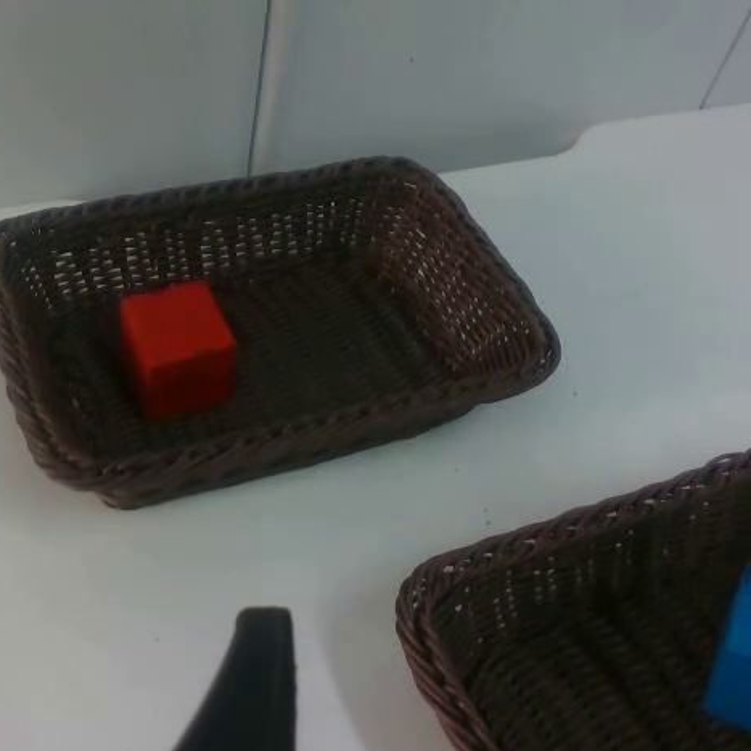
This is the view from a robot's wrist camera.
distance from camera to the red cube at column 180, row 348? Approximately 51.1 cm.
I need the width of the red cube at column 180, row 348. Roughly 5.8 cm.
